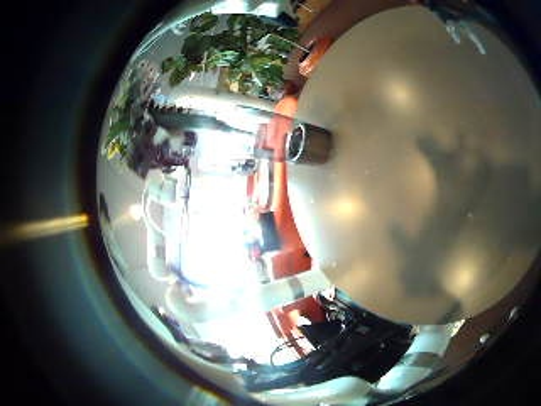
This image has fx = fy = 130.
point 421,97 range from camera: 16.1 centimeters.
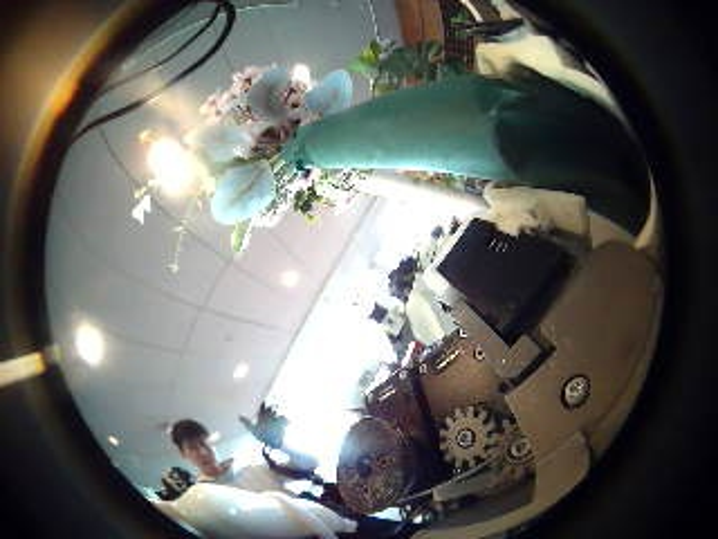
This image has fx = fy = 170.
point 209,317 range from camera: 157.0 centimeters.
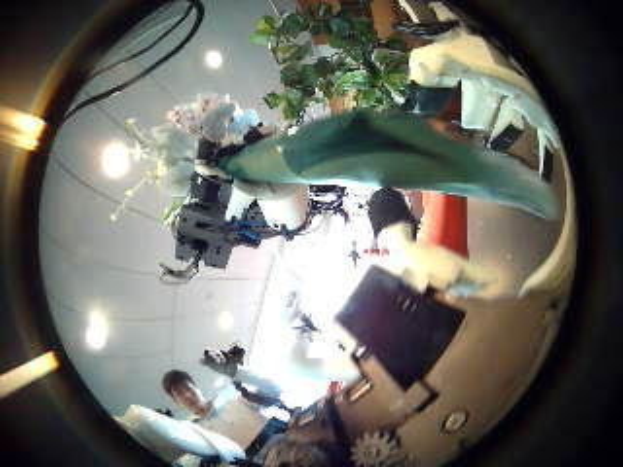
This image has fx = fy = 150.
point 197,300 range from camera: 177.0 centimeters.
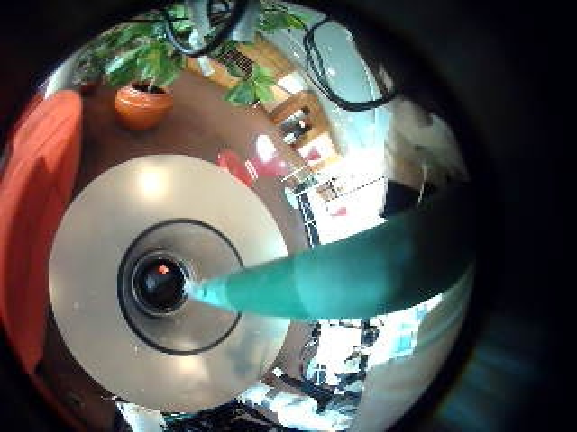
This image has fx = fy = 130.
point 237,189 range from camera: 56.7 centimeters.
